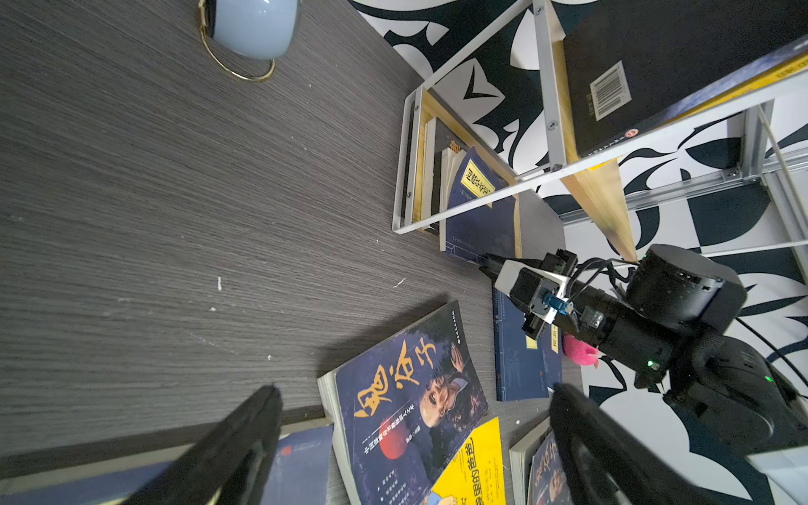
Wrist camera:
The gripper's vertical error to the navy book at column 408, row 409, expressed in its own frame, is 19.5cm down.
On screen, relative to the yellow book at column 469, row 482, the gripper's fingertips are higher.
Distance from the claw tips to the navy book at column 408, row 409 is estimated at 23.5cm.
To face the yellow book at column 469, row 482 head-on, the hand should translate 7.1cm right and 32.1cm down.
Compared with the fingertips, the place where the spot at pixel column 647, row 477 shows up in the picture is lower.
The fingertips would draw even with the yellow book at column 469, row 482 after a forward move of 12.6cm.
